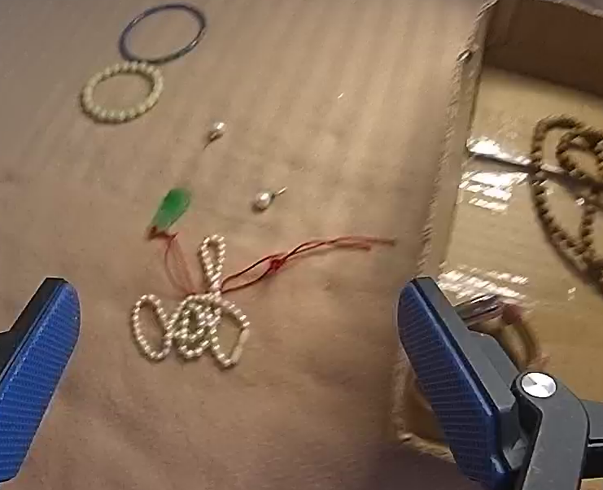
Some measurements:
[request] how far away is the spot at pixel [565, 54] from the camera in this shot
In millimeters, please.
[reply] 282 millimeters
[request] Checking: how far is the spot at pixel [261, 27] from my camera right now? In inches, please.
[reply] 13.8 inches
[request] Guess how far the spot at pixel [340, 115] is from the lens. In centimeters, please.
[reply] 31.1 centimeters
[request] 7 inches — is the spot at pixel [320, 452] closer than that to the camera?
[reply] no
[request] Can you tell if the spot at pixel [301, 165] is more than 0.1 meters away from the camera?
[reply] yes
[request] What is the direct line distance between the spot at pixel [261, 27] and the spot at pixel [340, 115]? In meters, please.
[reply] 0.106 meters
